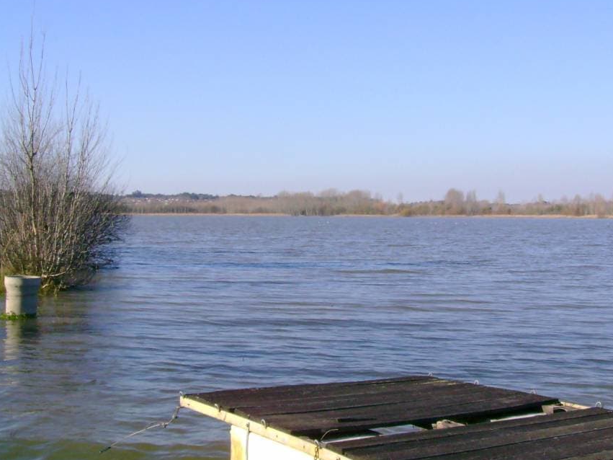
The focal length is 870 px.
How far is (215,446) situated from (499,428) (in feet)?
12.2

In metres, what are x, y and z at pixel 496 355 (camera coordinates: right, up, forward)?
(3.53, -2.32, 15.96)

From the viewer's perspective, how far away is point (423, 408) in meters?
7.62

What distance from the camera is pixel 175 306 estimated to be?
76.7 ft

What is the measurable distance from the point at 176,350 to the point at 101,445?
21.6ft

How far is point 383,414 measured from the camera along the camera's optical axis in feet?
24.1

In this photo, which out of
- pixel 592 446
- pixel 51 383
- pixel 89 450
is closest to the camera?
pixel 592 446

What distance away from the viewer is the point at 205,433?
1001cm

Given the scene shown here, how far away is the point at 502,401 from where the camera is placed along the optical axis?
7967 millimetres

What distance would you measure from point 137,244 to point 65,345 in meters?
46.1

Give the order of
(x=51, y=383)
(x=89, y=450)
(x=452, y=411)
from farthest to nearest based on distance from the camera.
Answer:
(x=51, y=383)
(x=89, y=450)
(x=452, y=411)

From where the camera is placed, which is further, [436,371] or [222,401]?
[436,371]

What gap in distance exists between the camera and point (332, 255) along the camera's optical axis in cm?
5173

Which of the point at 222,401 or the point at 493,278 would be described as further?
the point at 493,278

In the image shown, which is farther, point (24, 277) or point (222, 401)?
point (24, 277)

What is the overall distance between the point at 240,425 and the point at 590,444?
2.85 metres

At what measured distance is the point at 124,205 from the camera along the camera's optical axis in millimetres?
36574

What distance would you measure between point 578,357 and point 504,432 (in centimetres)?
981

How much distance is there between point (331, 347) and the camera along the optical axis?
54.4ft

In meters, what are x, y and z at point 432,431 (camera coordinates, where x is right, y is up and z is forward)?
(0.99, -1.58, 6.76)

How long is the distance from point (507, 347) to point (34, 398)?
30.4 ft

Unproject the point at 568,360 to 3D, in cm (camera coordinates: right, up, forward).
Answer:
(471, -235, 1537)

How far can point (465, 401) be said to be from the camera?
8.01 m
